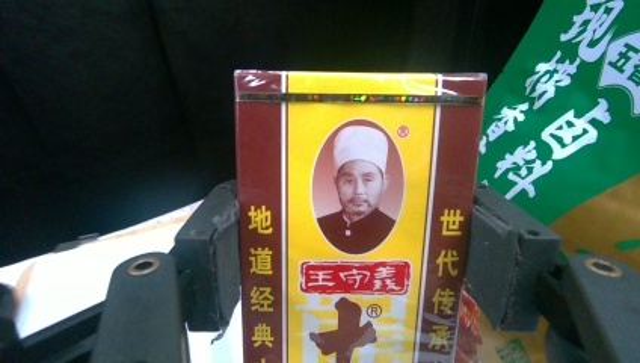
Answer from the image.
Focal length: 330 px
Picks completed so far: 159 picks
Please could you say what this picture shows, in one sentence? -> The picture shows a yellow and maroon box printed with a man's portrait and Chinese characters, positioned between the dark fingers of a gripper.
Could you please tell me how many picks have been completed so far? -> 159 picks
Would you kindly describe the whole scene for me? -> A yellow and maroon box with Chinese writing and an oval portrait of a man in a white hat sits between two dark gripper fingers. A green package with white Chinese characters is behind it on the right, and a white surface is visible on the left. The upper background is mostly black.
What is the distance between the camera and the surface at (68, 226)? Tell me briefly. -> Looks like 1065 mm.
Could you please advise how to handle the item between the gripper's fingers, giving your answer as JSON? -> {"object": "yellow and maroon box", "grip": "hold it by its two opposite sides", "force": "gentle, so the box is not crushed", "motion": "lift slowly and keep it upright"}
